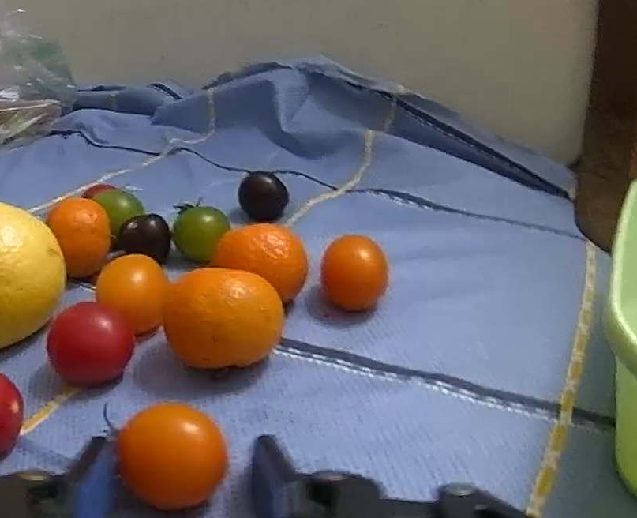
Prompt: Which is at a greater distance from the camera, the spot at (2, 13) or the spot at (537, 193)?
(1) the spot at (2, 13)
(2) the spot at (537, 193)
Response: (1)

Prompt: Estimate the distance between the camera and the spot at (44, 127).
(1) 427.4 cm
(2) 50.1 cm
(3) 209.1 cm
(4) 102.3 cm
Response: (2)

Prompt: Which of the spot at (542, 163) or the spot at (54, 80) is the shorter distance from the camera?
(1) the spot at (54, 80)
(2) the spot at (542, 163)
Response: (2)

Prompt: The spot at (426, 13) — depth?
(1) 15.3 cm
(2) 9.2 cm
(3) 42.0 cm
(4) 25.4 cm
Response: (3)

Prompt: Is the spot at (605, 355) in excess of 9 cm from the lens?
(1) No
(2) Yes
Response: (2)

